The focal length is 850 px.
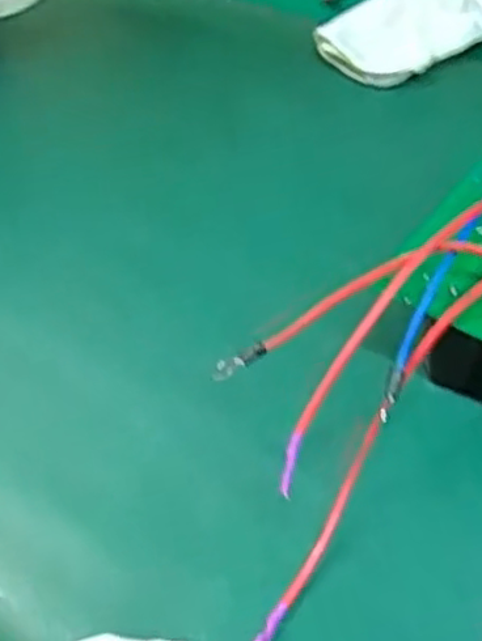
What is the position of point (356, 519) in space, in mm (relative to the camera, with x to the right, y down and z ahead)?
(55, 95, 403)

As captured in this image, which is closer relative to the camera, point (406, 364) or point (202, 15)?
point (406, 364)

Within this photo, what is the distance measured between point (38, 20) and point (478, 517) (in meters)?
0.604

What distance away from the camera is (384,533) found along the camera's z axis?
1.302ft

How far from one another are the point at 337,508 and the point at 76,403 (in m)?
0.172

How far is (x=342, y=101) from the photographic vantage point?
2.041ft

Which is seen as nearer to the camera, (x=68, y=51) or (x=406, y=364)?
(x=406, y=364)

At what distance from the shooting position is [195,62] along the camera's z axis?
700 millimetres

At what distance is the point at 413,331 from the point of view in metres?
0.397

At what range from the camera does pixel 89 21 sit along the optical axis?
2.521ft

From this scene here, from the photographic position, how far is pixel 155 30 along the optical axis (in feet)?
2.429

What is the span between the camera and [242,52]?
688mm

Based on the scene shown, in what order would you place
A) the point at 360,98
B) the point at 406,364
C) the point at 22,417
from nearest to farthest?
the point at 406,364
the point at 22,417
the point at 360,98

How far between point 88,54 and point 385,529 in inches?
20.20

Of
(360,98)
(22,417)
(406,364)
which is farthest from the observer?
(360,98)

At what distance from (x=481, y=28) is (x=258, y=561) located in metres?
0.445

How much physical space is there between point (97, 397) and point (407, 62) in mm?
344

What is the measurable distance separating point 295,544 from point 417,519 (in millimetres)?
61

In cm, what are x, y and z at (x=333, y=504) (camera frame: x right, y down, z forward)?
(4.2, 8.4, 38.9)

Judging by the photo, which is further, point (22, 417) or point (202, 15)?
point (202, 15)

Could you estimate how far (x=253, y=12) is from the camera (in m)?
0.728

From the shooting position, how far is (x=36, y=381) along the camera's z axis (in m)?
0.504

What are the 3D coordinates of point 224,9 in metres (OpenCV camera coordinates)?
(-0.014, -0.272, 0.740)
